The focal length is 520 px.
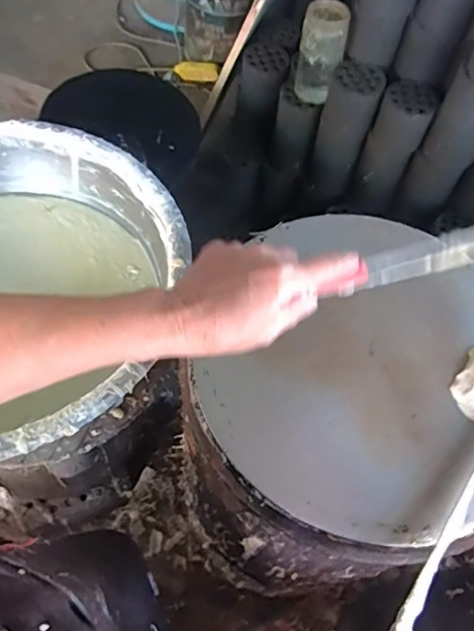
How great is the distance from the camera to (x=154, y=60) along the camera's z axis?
2.083 meters

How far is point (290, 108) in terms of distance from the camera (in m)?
1.106

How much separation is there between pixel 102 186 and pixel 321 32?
0.481 m

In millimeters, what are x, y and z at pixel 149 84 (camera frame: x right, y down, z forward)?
(-180, -475, 1078)

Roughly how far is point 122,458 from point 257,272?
0.981 m

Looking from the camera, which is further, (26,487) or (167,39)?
(167,39)

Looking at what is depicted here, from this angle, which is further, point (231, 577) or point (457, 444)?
point (231, 577)

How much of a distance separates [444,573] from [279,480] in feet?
1.000

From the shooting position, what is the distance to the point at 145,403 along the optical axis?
33.07 inches

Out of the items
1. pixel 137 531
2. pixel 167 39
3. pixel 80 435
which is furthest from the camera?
pixel 167 39

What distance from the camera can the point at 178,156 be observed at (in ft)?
3.526

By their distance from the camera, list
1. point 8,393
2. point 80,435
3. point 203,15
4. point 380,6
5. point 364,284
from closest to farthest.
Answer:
1. point 8,393
2. point 364,284
3. point 80,435
4. point 380,6
5. point 203,15

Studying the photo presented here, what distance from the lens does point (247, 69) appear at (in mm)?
1137

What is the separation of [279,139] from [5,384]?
0.996m

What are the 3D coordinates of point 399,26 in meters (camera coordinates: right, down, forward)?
(0.309, -0.549, 0.998)

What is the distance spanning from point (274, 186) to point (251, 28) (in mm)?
333

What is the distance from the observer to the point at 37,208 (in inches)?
37.89

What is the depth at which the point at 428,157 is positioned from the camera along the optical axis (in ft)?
3.340

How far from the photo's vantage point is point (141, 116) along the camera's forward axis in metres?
1.074

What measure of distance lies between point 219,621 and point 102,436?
629 mm

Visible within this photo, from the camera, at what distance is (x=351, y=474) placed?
1.582 ft

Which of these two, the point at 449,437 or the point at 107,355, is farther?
the point at 449,437

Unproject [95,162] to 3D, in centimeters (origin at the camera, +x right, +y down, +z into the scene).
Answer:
(-23.9, -25.9, 88.6)
